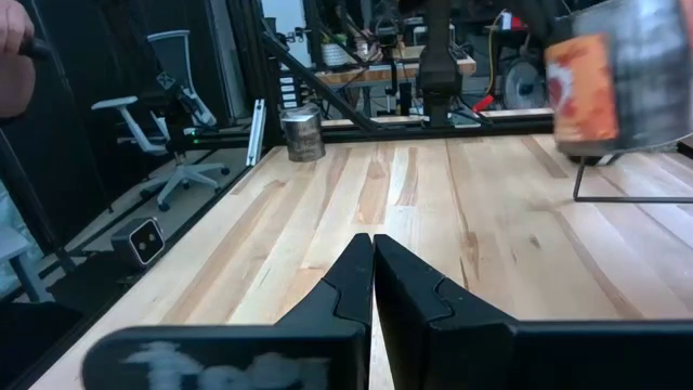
The orange tag @ 578,70 — how long is it?
a) 0.05 meters
b) 0.07 meters
b
